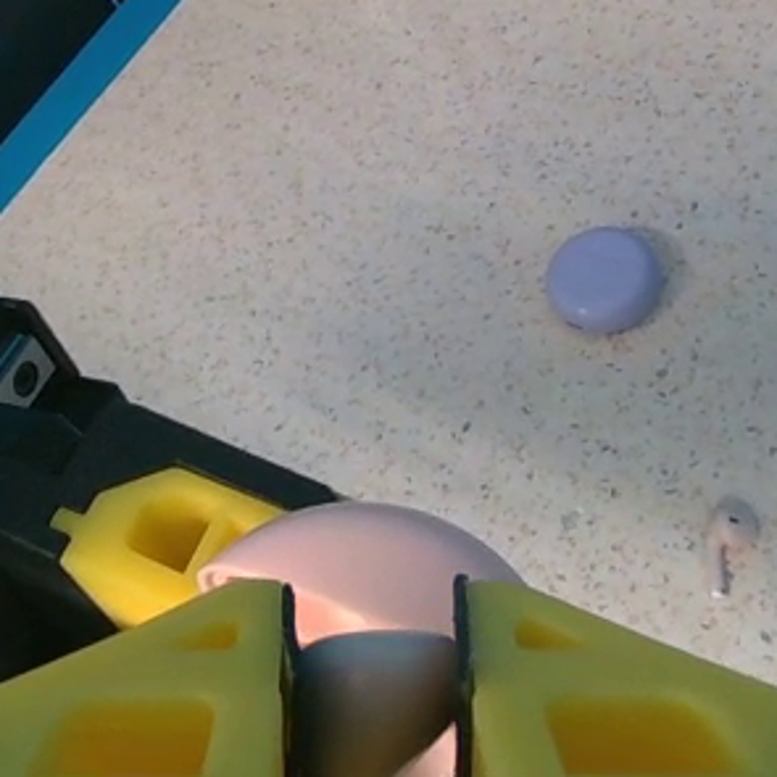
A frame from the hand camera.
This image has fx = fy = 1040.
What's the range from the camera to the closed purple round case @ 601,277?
43.8 centimeters or so.
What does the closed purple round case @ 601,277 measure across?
About 5.0 centimeters.
